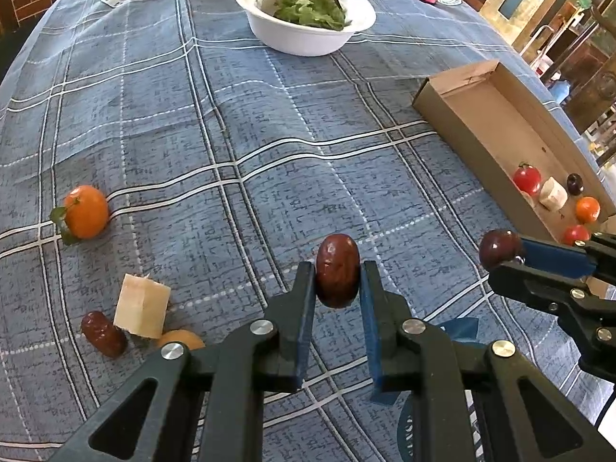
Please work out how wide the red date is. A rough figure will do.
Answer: 2 cm.
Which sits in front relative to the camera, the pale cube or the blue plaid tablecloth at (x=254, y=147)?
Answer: The pale cube.
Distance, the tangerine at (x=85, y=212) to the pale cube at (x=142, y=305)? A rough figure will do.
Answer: 7 cm.
